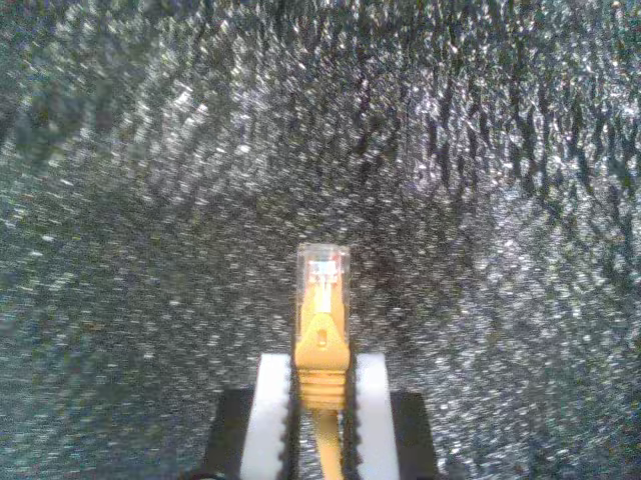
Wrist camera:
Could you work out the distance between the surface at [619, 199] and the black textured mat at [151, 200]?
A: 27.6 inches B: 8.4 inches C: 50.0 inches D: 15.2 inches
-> B
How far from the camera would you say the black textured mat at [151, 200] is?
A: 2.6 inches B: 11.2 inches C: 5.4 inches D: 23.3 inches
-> B
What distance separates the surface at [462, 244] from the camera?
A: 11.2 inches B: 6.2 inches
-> A
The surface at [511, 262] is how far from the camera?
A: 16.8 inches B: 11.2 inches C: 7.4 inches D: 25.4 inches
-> B
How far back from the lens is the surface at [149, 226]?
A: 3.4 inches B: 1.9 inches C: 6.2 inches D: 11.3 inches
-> D
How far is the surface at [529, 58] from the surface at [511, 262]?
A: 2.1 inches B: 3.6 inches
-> B
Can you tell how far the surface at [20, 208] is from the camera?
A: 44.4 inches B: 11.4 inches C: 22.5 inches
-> B
